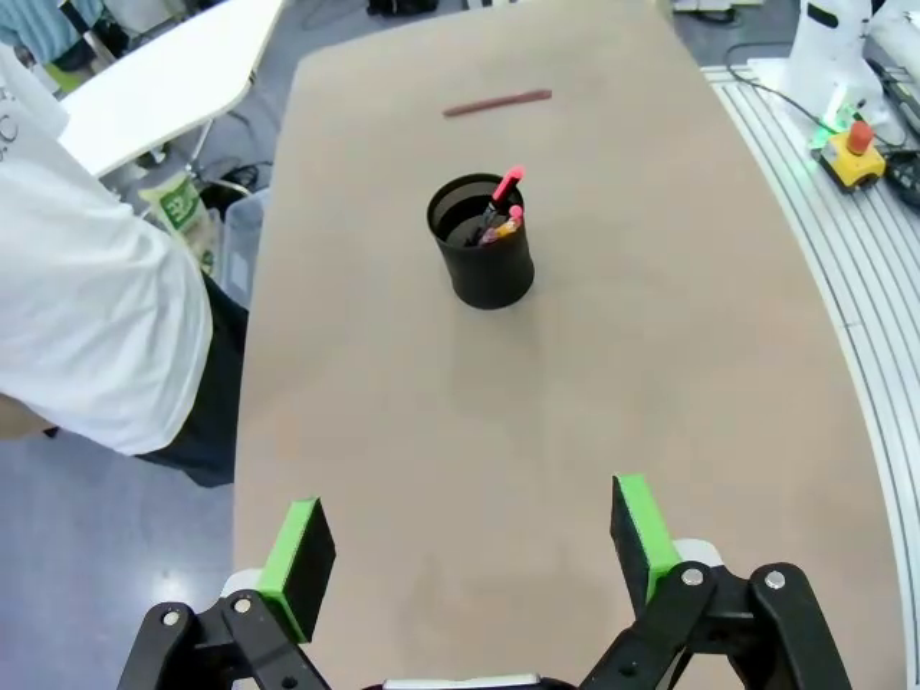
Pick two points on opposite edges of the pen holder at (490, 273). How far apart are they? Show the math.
Real size ≈ 12.3 cm
Edge pixels: (460, 179), (510, 303)
Size in pixels = √((510 − 460)² + (303 − 179)²) = 134 px
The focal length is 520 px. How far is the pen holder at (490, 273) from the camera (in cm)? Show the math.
Depth = focal length × real size ÷ size in pixels = 520 × 12.3 ÷ 134 = 47.7 cm
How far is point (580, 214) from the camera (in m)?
0.521
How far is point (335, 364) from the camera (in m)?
0.509
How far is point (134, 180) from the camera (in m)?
2.474
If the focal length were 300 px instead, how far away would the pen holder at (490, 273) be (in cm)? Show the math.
Depth = focal length × real size ÷ size in pixels = 300 × 12.3 ÷ 134 = 27.5 cm
